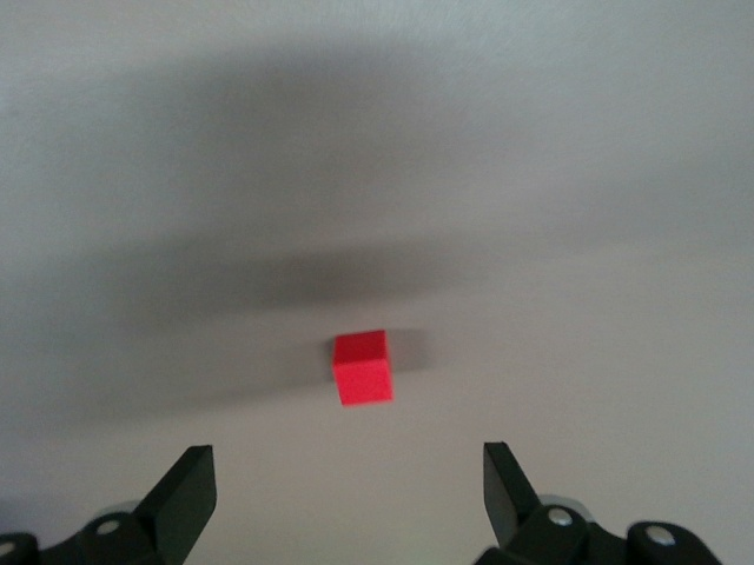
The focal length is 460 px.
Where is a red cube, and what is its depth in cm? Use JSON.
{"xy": [359, 358], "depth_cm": 29.9}
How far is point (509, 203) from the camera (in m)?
0.277
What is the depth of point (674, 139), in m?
0.259
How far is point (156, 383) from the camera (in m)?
0.341
